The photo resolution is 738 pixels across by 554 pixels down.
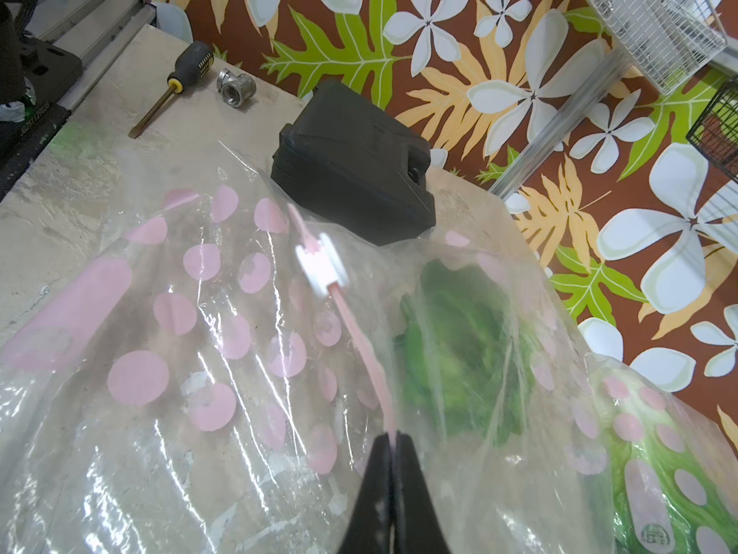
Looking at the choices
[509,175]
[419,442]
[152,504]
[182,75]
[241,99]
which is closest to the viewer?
[152,504]

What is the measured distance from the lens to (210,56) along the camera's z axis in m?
0.408

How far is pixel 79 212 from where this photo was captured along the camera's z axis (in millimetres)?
239

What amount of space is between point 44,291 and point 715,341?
72.2 centimetres

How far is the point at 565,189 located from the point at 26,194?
78.9 cm

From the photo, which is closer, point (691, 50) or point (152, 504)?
point (152, 504)

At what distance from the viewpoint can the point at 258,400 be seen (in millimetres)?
209

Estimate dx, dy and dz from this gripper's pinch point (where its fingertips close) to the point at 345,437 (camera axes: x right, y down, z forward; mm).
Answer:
(-23, 57, 129)

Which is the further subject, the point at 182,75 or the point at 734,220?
the point at 734,220

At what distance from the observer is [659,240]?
1.580 feet

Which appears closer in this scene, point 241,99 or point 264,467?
point 264,467

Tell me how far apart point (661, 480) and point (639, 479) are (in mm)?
16

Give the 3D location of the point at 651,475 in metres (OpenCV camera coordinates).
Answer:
(0.256, 0.168, 0.262)

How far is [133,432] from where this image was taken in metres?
0.177

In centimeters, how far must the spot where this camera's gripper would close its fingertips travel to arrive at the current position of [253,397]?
14.2

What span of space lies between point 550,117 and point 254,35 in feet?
1.980

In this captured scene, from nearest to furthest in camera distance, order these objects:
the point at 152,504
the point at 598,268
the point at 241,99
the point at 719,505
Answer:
the point at 152,504 → the point at 719,505 → the point at 241,99 → the point at 598,268

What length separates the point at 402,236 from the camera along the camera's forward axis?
0.361 m

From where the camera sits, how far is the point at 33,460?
15.8 cm

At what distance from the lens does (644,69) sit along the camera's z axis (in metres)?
0.436

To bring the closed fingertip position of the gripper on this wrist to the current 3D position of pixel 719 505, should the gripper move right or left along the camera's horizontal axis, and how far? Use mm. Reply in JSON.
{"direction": "right", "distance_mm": 299}

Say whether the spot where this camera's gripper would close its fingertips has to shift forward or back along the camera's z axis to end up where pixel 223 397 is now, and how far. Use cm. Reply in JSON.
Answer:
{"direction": "forward", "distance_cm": 10.7}

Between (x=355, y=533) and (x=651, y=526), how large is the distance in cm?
34.0

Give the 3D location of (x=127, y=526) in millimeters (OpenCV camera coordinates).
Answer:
(-116, 112, 159)

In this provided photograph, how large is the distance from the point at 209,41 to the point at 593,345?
0.799 metres

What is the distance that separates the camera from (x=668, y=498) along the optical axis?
0.819 feet

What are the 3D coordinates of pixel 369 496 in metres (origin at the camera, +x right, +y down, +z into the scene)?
(0.000, 0.046, 0.070)
